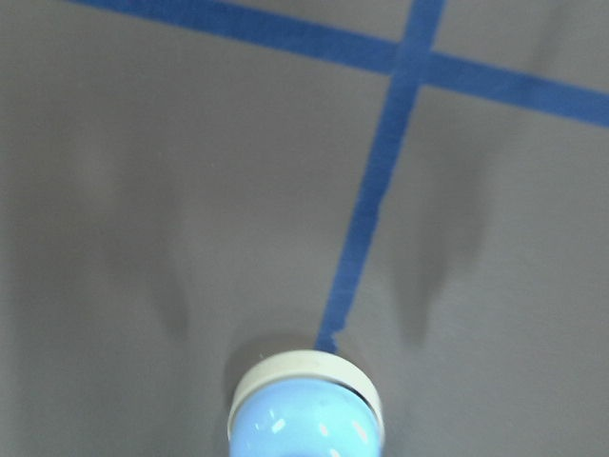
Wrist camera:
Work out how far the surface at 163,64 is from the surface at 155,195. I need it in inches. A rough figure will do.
2 in

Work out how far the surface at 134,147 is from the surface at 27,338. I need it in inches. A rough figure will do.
4 in

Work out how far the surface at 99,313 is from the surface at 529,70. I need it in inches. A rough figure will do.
7 in

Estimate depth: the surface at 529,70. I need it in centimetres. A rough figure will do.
15 cm

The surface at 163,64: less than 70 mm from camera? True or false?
false

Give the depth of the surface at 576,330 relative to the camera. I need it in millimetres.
182 mm

